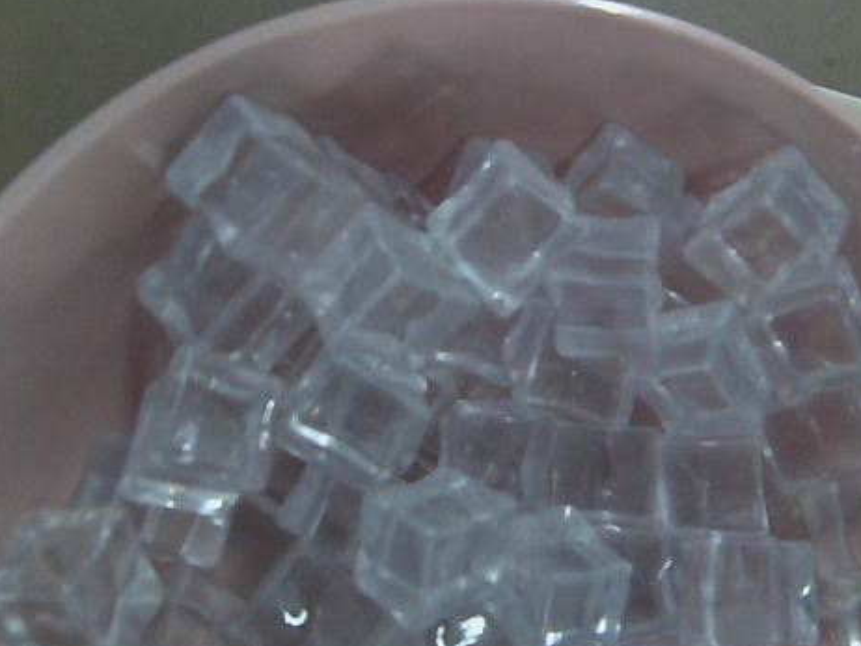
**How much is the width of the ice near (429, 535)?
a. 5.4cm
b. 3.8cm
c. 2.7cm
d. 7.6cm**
c

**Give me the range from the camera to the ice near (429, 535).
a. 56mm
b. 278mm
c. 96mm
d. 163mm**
d

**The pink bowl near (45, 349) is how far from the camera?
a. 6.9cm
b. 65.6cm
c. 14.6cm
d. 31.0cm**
c

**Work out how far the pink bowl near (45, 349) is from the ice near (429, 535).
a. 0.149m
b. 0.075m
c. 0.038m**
b

